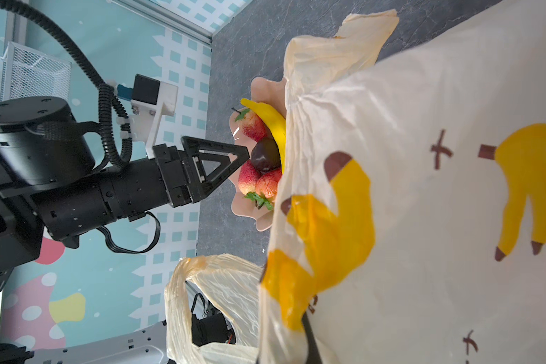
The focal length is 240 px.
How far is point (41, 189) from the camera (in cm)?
20.6
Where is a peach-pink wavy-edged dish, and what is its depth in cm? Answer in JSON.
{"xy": [266, 90], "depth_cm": 44.1}
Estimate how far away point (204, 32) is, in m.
0.785
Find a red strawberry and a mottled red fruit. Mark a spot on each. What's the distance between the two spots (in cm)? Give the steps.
Red strawberry: at (252, 125), depth ≈ 44.8 cm
Mottled red fruit: at (250, 175), depth ≈ 44.5 cm
Difference in the image plane ≈ 8.9 cm
Depth difference = 44.8 - 44.5 = 0.3 cm
Distance = √(difference in the image plane² + depth difference²) = √(8.9² + 0.3²) = 8.9 cm
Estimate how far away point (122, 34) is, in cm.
65.6
